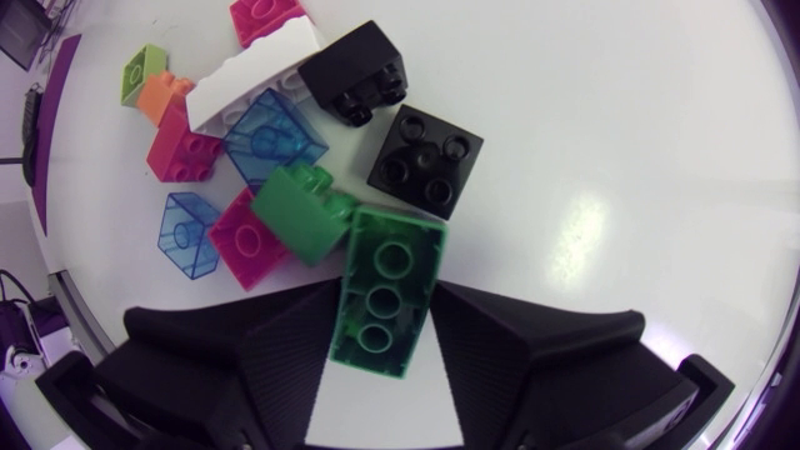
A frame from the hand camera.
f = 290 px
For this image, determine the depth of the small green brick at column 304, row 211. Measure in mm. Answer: Approximately 92 mm.
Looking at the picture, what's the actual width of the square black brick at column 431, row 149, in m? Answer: Approximately 0.03 m.
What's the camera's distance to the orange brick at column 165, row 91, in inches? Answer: Approximately 4 in.
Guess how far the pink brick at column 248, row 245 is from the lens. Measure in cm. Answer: Approximately 11 cm.
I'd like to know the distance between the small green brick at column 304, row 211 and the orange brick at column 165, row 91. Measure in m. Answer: Approximately 0.10 m.
